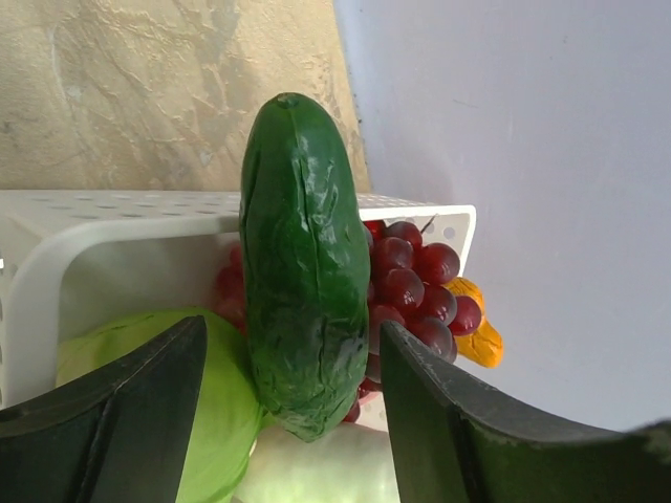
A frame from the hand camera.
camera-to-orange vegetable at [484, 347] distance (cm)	30.1
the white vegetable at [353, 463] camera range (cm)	23.7
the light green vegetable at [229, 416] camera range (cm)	16.5
